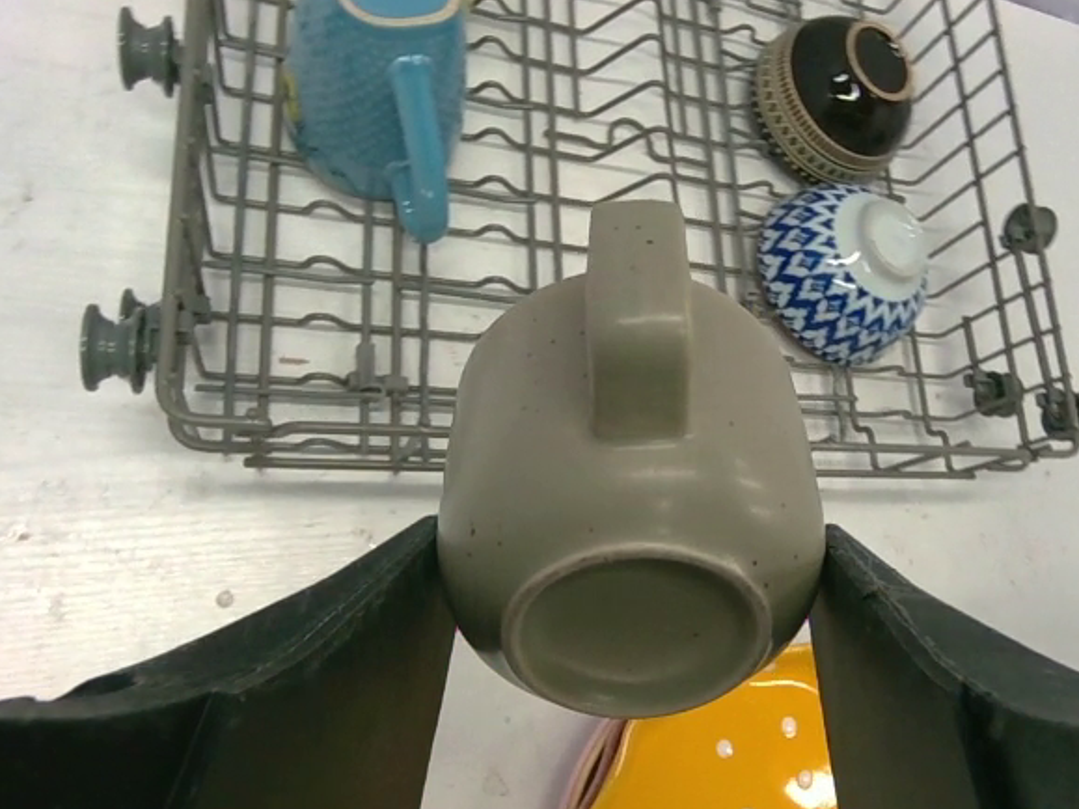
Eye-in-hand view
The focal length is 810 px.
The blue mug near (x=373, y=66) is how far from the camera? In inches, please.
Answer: 12.5
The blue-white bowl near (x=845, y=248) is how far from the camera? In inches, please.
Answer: 17.9
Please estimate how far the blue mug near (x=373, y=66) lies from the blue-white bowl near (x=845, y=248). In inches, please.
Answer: 10.3
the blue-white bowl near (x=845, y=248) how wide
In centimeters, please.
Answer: 9.6
